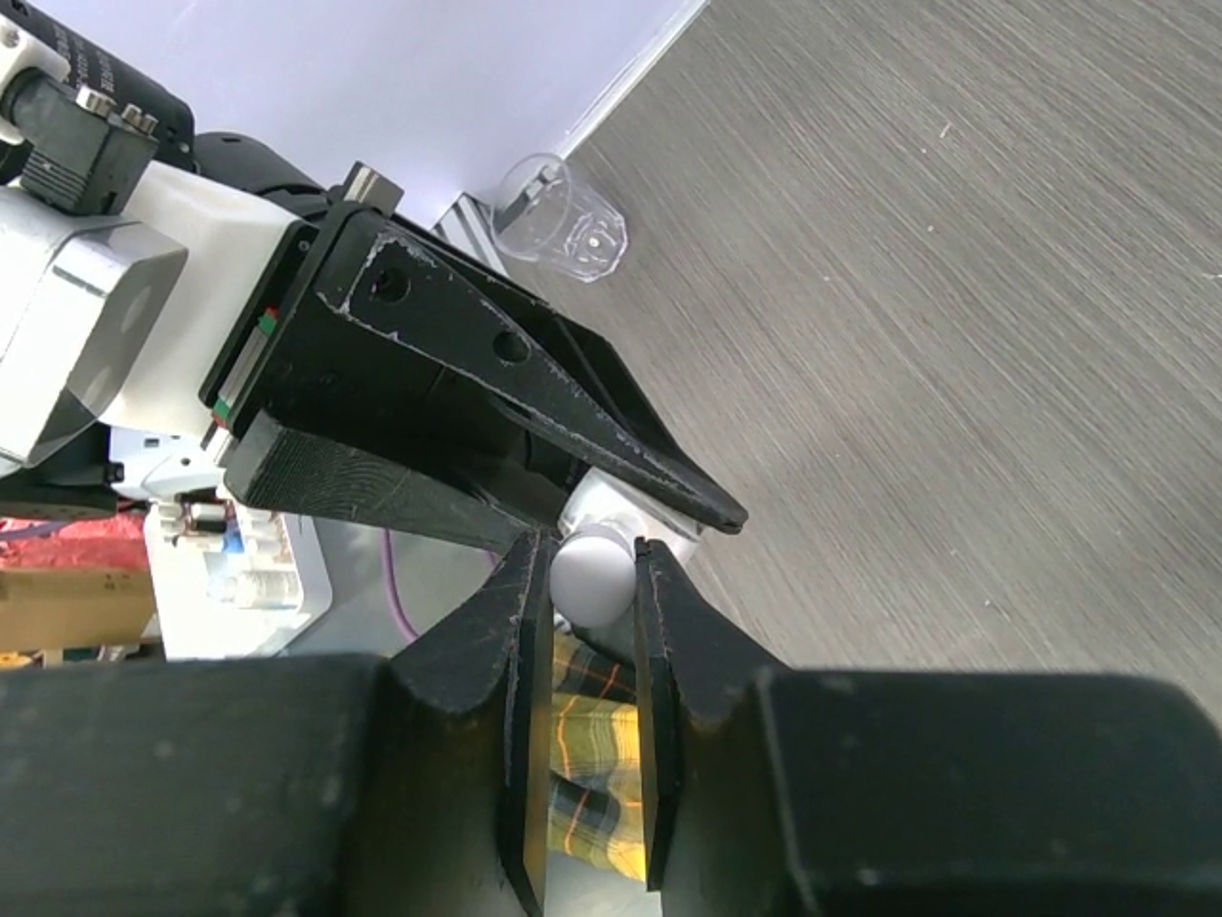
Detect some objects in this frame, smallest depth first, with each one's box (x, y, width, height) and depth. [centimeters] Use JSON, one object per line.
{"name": "clear plastic cup", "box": [491, 155, 137, 128], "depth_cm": 60.6}
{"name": "white tray", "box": [145, 514, 187, 147], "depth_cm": 87.4}
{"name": "cardboard box", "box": [0, 569, 157, 82], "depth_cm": 219.0}

